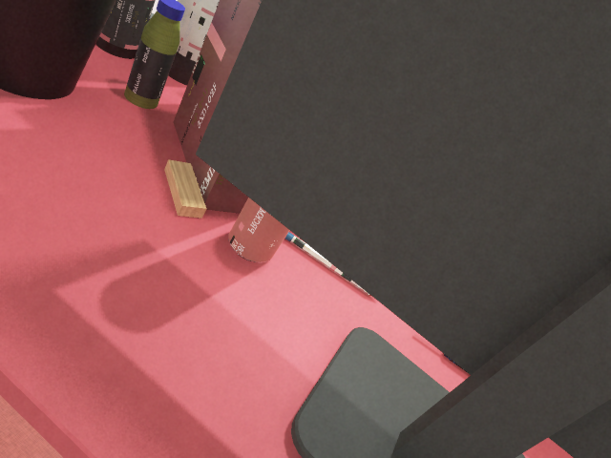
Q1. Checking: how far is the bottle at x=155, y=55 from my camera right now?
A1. The picture puts the bottle at x=155, y=55 at a depth of 566mm.

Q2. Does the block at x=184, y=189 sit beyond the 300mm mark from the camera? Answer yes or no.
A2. yes

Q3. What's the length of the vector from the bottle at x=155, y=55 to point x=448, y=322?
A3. The straight-line distance between the bottle at x=155, y=55 and point x=448, y=322 is 449mm.

